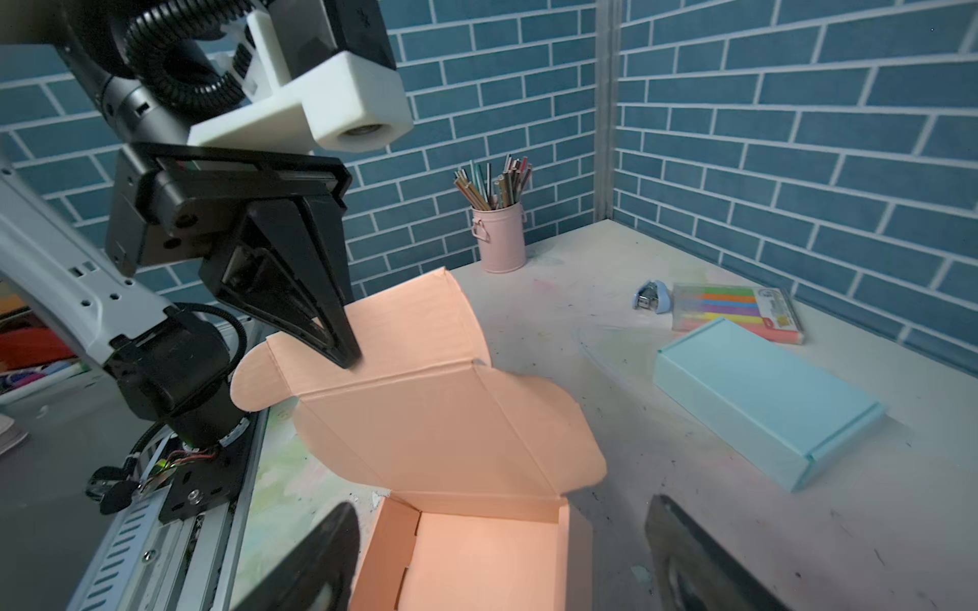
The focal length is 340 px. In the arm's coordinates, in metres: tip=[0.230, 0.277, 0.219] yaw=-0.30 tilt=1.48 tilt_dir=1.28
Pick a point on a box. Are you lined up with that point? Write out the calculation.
Box: at (776, 406)
Going straight down, the gripper lands: below the picture
Gap right in the picture: about 0.235 m
Gap up in the picture: about 0.166 m
Picture right, in the arm's axes = (cos(yaw), sin(yaw)) = (cos(-0.30), sin(-0.30)) = (0.955, -0.296)
Picture up, in the arm's axes = (-sin(yaw), cos(yaw)) = (0.296, 0.955)
Move = gap right * picture right + gap up * picture up = 0.235 * (0.955, -0.296) + 0.166 * (0.296, 0.955) = (0.274, 0.089) m
Goal = tip + move = (0.230, 0.277) + (0.274, 0.089) = (0.504, 0.366) m
Distance to move = sqrt(0.274^2 + 0.089^2) = 0.288 m
Lined up (within 0.02 m)? 0.288 >= 0.02, so no
